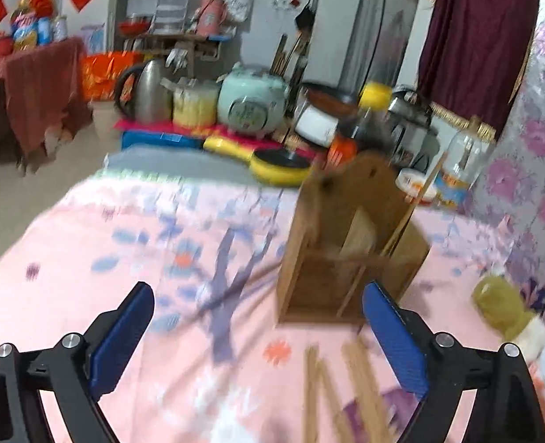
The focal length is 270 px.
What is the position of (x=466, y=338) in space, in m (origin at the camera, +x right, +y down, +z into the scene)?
(0.296, 0.181, 0.306)

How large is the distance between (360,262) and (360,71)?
2141 mm

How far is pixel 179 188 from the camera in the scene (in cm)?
48.6

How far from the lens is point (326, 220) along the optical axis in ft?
0.97

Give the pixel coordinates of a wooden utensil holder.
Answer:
(346, 244)

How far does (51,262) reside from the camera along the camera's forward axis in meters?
0.28

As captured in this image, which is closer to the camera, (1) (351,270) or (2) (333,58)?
(1) (351,270)

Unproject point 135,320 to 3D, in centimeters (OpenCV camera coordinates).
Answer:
(-5.1, 3.8, 8.7)

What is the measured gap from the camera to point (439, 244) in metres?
0.51

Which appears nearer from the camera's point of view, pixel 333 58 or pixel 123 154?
pixel 123 154

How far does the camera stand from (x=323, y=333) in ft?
0.98

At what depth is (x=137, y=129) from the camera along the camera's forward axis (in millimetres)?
768

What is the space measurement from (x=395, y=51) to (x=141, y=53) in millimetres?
2000

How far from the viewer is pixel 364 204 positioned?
0.947 feet

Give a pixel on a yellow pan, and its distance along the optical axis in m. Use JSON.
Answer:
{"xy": [280, 167], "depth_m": 0.604}

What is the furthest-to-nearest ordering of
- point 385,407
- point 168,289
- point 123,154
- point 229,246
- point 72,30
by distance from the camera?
1. point 72,30
2. point 123,154
3. point 229,246
4. point 168,289
5. point 385,407

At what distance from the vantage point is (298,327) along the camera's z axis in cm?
30.2

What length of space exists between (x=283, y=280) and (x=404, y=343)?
0.735 feet

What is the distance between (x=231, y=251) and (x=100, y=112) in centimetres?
169.6

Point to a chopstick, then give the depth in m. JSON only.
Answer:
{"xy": [408, 215], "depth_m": 0.291}

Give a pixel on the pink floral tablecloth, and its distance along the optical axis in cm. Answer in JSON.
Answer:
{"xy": [126, 240], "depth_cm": 35.6}
